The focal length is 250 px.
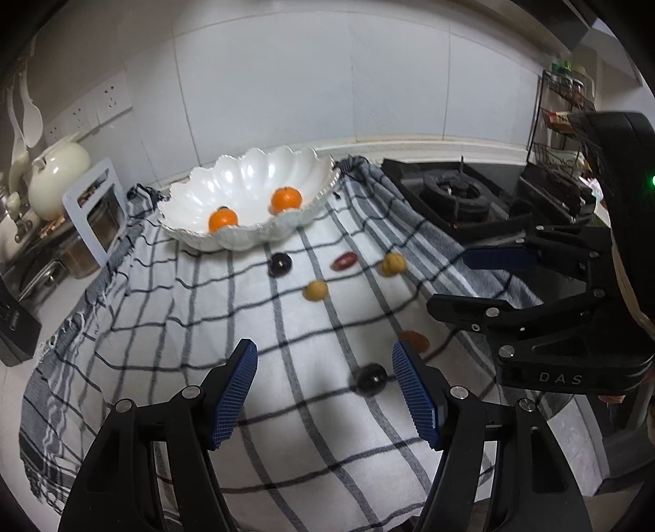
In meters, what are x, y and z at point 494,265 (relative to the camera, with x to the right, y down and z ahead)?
(0.125, -0.009, 0.154)

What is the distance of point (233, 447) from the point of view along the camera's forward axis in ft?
0.53

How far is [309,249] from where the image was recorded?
1.066 ft

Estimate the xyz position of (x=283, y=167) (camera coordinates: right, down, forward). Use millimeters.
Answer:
(-79, -209, 444)

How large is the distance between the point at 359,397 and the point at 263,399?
0.08 meters

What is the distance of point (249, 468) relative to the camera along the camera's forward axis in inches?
5.94

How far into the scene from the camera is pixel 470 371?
18.7 centimetres

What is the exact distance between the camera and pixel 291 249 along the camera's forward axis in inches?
12.87

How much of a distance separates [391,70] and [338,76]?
12.3 centimetres

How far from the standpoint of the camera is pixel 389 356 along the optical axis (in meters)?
0.22

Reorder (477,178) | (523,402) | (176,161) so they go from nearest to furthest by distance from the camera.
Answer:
1. (523,402)
2. (477,178)
3. (176,161)

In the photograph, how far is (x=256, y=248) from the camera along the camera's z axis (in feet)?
1.09

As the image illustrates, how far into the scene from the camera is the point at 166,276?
30.7 cm

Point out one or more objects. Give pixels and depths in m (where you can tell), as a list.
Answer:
- wire rack [560,118]
- dark round fruit [280,264]: 0.283 m
- red date [344,260]: 0.290 m
- checked cloth [184,327]: 0.245 m
- white scalloped bowl [245,172]: 0.442 m
- gas stove [454,196]

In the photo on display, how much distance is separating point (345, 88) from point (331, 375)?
0.52 metres

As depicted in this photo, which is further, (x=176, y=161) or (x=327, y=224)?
(x=176, y=161)

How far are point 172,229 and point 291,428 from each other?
26.6 centimetres

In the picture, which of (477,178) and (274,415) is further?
(477,178)
